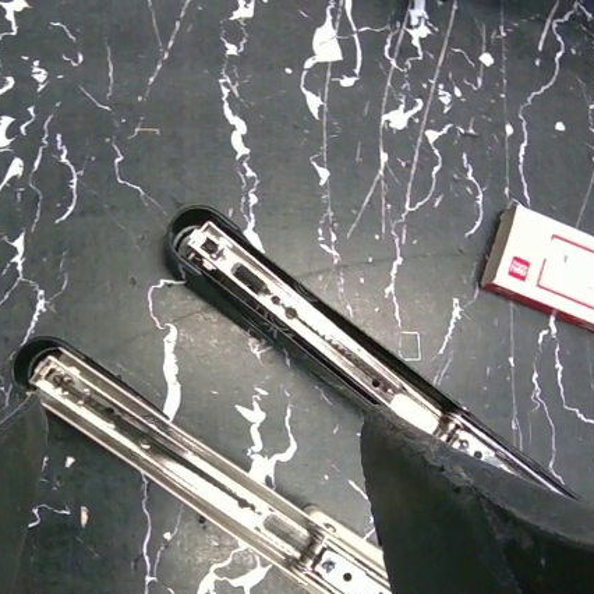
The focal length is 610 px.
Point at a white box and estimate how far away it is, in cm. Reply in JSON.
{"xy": [557, 271], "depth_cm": 27.6}
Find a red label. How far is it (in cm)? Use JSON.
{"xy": [520, 265], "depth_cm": 27.4}
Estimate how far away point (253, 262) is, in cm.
24.8
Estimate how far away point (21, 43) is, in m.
0.269
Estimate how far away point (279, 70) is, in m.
0.281
